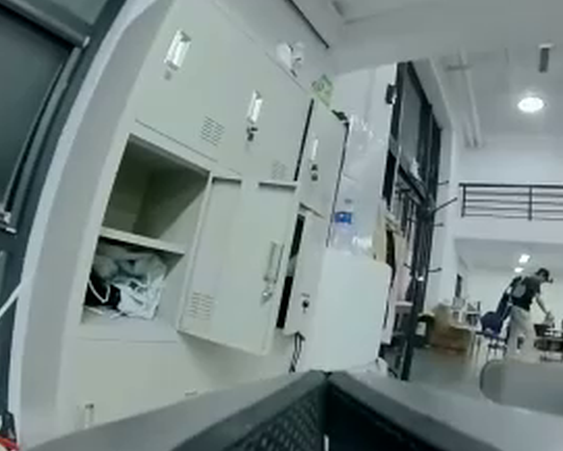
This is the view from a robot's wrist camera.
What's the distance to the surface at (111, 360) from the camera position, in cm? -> About 62.9 cm from the camera.
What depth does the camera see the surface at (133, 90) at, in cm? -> About 63.8 cm.
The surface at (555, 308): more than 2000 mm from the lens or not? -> yep
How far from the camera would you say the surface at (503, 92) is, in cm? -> It's about 464.4 cm away.
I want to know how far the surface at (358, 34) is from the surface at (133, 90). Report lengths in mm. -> I'd say 1804 mm.
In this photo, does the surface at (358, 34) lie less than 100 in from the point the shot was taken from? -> yep
